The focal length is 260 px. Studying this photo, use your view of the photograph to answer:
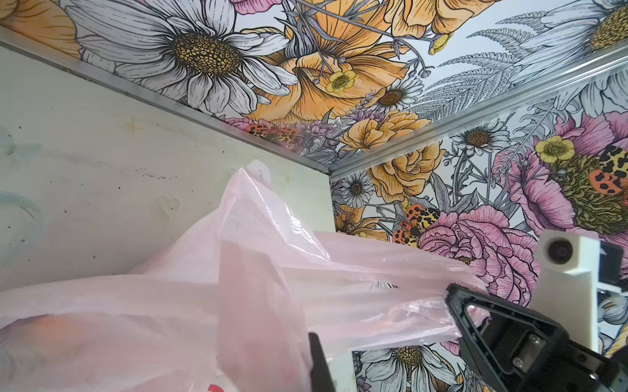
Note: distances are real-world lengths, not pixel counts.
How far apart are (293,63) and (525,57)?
0.477m

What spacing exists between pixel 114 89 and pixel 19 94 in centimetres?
12.5

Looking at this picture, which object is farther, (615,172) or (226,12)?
(615,172)

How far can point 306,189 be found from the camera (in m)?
0.778

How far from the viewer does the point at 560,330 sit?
20.4 centimetres

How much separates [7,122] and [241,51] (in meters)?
0.322

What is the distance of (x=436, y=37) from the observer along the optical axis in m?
0.482

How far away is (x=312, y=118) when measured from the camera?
0.653 m

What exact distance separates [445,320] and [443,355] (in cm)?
58.4

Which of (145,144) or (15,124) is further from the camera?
(145,144)

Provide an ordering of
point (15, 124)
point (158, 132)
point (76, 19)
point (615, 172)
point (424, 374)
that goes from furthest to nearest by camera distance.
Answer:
1. point (424, 374)
2. point (615, 172)
3. point (158, 132)
4. point (76, 19)
5. point (15, 124)

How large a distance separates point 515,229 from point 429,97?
0.351 metres

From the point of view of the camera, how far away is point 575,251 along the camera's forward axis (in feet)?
0.723

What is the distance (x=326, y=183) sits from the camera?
2.851 ft

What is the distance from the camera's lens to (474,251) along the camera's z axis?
675mm

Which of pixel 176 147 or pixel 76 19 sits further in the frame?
pixel 176 147

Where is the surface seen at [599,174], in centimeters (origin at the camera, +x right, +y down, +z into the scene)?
(58.0, -4.0, 56.4)

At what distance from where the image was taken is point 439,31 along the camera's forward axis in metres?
0.469

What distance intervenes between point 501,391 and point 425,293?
0.083 metres

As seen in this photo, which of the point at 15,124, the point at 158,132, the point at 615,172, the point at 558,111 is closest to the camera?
the point at 15,124

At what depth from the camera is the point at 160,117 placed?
0.481 meters

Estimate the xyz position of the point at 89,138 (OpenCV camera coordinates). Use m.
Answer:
(-0.334, -0.080, 0.384)

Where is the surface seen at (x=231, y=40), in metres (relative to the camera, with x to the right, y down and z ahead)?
(-0.132, -0.232, 0.423)
